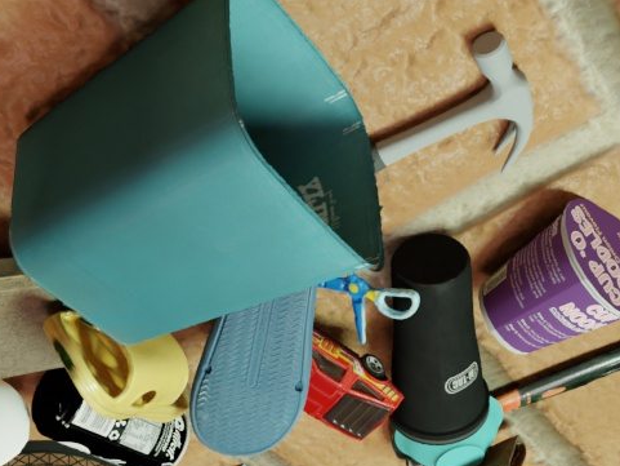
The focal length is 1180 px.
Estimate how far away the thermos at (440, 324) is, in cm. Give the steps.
Edges: (440, 233), (440, 443)
Real size across the line of sight: about 20.4 cm
Size in the image = 443 - 233 = 210 px
Distance from the camera = focal length * real size / size in the image = 1180 * 20.4 / 210 = 114.6 cm
